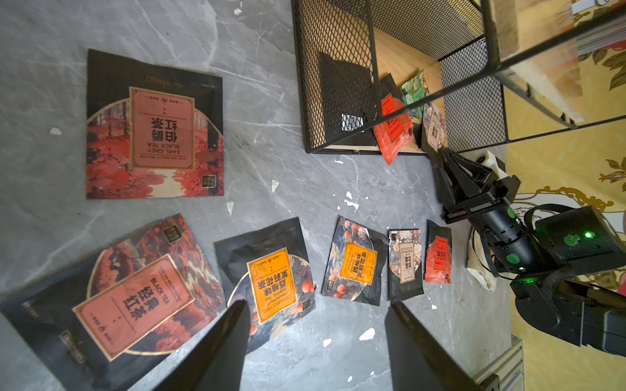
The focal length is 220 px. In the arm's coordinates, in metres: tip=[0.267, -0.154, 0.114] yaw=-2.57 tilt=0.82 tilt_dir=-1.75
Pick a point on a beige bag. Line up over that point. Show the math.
Beige bag: at (433, 130)
Spot straight below the gripper: (239, 266)
Gap right in the image ≈ 0.295 m
Gap up in the image ≈ 0.162 m
Image right, in the arm's axes = (cos(yaw), sin(yaw)) = (cos(-2.57), sin(-2.57)) = (-0.841, -0.541)
Image up, in the arm's axes = (-sin(yaw), cos(yaw)) = (0.541, -0.841)
Move = gap right × image right + gap up × image up = 0.295 × (-0.841, -0.541) + 0.162 × (0.541, -0.841) = (-0.160, -0.296) m
New position = tip + move = (0.267, -0.154) + (-0.160, -0.296) = (0.107, -0.450) m
Length of the move = √((-0.160)² + (-0.296)²) = 0.336 m
Lined up to begin with (within 0.02 m)? 0.336 ≥ 0.02, so no
